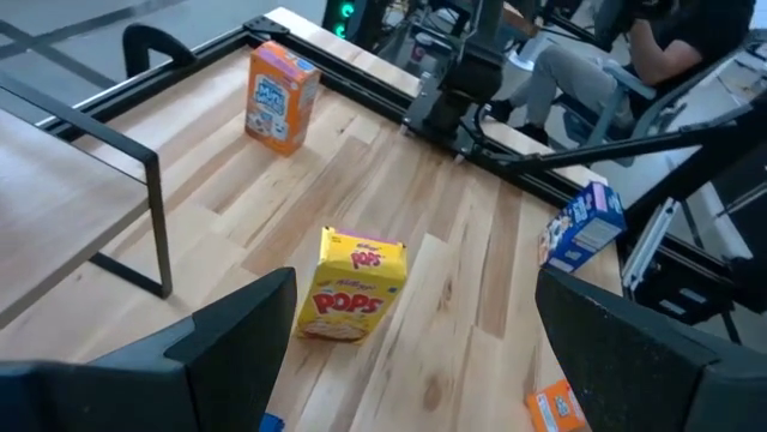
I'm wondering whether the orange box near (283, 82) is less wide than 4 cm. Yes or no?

No

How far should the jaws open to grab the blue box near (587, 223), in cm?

7.7 cm

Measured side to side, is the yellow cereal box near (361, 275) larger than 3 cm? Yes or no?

Yes

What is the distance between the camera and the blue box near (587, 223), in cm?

49.1 cm

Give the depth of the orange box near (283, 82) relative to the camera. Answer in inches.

17.8 in

